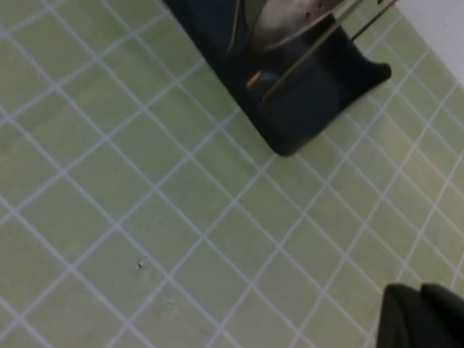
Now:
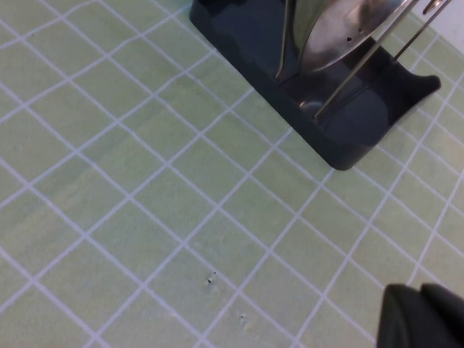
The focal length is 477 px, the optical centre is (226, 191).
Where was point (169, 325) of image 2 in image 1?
[94, 309]
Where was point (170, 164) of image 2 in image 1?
[109, 139]
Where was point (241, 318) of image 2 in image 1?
[169, 304]
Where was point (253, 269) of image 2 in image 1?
[186, 254]
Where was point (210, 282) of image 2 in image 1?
[140, 266]
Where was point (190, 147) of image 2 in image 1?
[133, 121]
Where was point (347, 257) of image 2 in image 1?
[279, 246]
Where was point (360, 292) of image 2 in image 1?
[286, 280]
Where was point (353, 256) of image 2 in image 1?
[284, 246]
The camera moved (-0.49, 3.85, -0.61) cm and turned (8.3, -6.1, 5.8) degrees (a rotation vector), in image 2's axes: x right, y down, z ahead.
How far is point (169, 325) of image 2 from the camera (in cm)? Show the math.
Same point in image 1: (94, 309)
Lens distortion: small
Corrected for the turn = (94, 309) rotated by (-8.3, 6.1, -5.8) degrees = (159, 393)
Disparity in y = 393 − 325 = 68 px
Pixels from centre = 393 − 191 = 202 px
Depth = (focal length × move down − pixels from centre × move ahead) ÷ disparity = (477 × 3.85 − 202 × (-0.61)) ÷ 68 = (1836.45 − (-123.22)) ÷ 68 = 1959.67 ÷ 68 = 28.8 cm
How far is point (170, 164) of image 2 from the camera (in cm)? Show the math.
Same point in image 1: (109, 139)
Lens distortion: small
Corrected for the turn = (109, 139) rotated by (-8.3, 6.1, -5.8) degrees = (161, 218)
Disparity in y = 218 − 164 = 54 px
Pixels from centre = 218 − 191 = 27 px
Depth = (focal length × move down − pixels from centre × move ahead) ÷ disparity = (477 × 3.85 − 27 × (-0.61)) ÷ 54 = (1836.45 − (-16.47)) ÷ 54 = 1852.92 ÷ 54 = 34.3 cm
